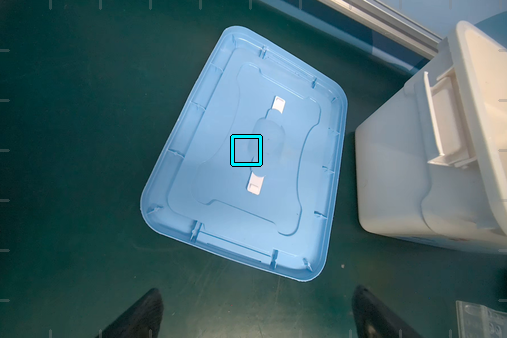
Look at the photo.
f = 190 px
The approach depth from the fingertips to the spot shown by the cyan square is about 20 centimetres.
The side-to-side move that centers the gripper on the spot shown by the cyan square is 1 centimetre to the left.
